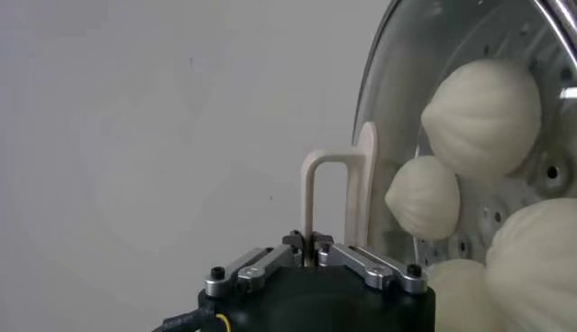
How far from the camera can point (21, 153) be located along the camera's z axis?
1.637ft

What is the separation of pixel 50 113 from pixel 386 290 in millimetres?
587

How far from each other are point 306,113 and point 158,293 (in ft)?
1.386

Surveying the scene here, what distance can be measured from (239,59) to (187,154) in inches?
7.11

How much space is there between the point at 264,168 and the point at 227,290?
367 millimetres

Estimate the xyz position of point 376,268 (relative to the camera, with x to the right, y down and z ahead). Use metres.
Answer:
(0.046, 0.054, 0.161)

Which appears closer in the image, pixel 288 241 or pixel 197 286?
pixel 288 241

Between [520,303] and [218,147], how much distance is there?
45.1 centimetres

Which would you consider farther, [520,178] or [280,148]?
[280,148]

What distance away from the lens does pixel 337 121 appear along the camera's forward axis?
504 millimetres

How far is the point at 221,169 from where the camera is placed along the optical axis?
511mm

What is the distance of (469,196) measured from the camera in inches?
9.29

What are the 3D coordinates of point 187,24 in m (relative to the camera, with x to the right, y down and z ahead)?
(-0.170, -0.234, 0.479)

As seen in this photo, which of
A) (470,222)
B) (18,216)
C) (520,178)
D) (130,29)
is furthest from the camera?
(18,216)

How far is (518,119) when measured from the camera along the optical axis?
0.589 feet

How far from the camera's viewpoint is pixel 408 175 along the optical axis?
26.5 cm

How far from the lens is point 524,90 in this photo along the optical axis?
0.180m

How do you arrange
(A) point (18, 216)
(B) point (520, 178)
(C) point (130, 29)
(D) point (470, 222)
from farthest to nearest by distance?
(A) point (18, 216) > (C) point (130, 29) > (D) point (470, 222) > (B) point (520, 178)

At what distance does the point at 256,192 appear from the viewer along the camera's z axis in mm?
519

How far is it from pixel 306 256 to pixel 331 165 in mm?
301

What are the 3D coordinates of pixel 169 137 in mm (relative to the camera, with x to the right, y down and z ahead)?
(-207, -53, 501)

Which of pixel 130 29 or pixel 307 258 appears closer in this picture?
pixel 307 258

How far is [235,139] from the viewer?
505 millimetres
